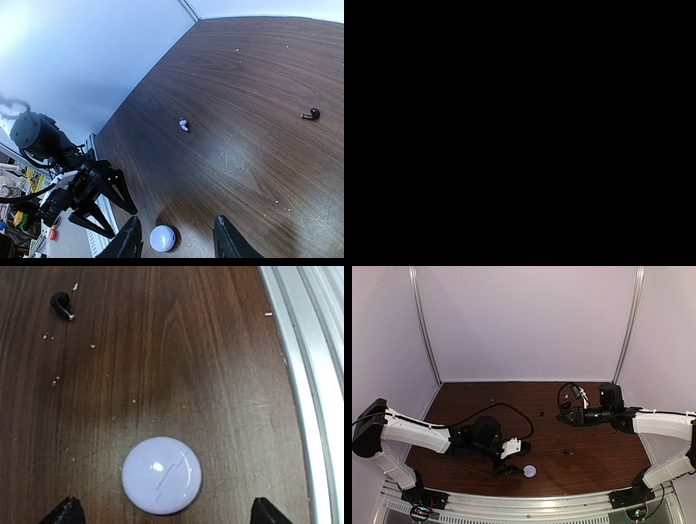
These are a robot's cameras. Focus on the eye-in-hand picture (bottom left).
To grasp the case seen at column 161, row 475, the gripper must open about 2 in.
